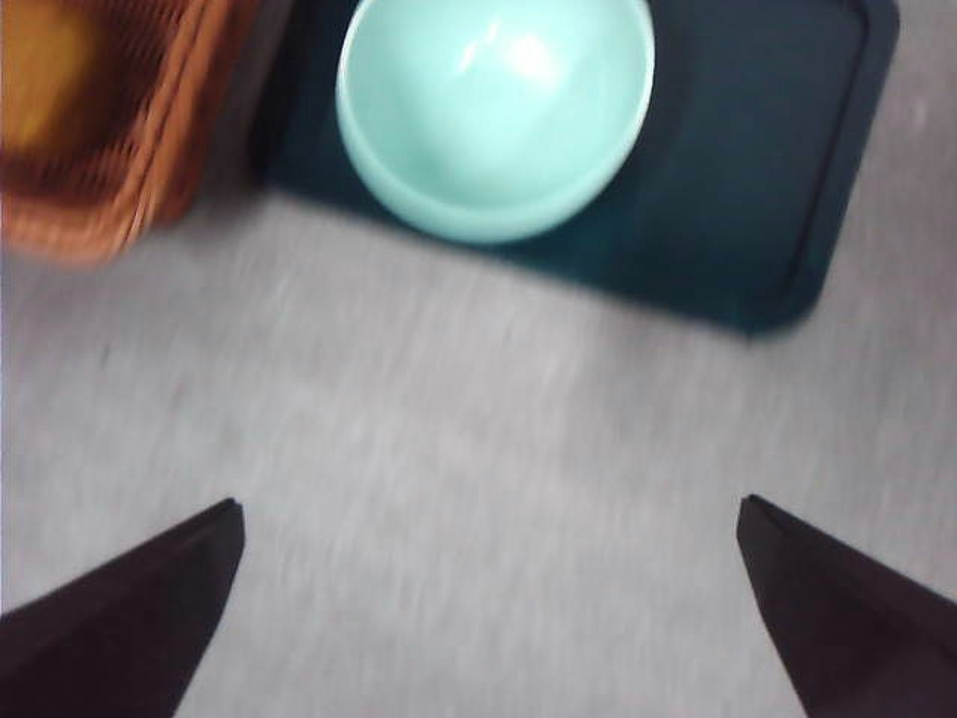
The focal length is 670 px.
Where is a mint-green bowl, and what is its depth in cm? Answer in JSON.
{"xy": [497, 109], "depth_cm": 30.7}
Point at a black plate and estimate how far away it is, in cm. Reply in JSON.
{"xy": [778, 196], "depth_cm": 28.9}
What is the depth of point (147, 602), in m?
0.094
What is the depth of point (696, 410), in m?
0.289
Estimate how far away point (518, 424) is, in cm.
29.9
